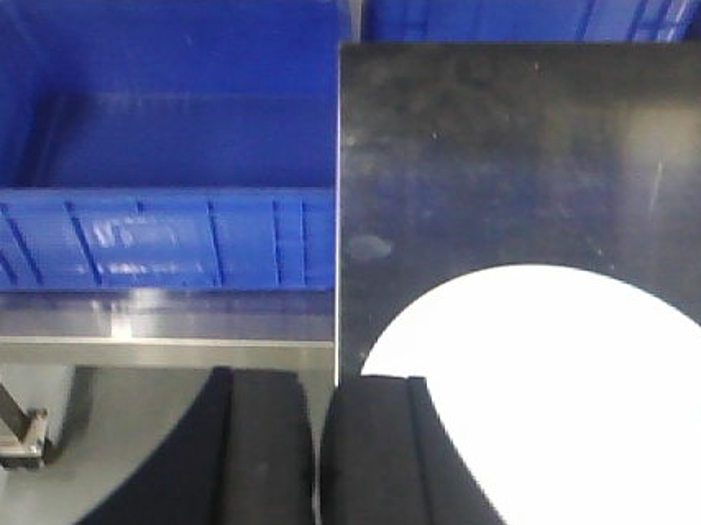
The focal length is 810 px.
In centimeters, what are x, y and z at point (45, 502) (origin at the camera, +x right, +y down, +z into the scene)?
(-44.6, 35.2, 117.4)

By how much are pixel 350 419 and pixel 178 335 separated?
31.27 inches

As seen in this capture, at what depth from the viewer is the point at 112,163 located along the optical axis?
3.330 ft

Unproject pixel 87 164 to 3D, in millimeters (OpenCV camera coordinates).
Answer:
(-333, -124, 1012)

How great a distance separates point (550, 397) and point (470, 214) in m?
0.114

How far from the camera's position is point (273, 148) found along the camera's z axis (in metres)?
1.035

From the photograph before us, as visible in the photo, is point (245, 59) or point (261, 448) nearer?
point (261, 448)

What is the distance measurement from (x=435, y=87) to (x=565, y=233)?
13.0cm

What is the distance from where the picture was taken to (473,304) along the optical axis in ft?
1.342

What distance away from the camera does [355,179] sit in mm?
471

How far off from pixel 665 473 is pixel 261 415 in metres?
0.320

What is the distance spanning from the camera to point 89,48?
102.3 cm

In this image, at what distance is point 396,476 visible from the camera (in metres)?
0.092

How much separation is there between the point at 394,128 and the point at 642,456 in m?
0.229

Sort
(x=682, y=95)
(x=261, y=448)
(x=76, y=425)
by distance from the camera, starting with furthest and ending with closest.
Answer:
1. (x=76, y=425)
2. (x=682, y=95)
3. (x=261, y=448)

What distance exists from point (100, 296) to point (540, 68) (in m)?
0.571

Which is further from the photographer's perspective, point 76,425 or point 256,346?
point 76,425

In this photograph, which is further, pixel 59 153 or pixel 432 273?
pixel 59 153

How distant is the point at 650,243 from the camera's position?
1.474 feet

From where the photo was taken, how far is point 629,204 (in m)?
0.465

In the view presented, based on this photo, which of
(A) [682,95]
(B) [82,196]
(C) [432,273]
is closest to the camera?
(C) [432,273]

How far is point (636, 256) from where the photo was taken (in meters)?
0.445

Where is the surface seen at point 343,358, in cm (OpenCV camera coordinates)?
(-0.4, 4.8, 40.4)
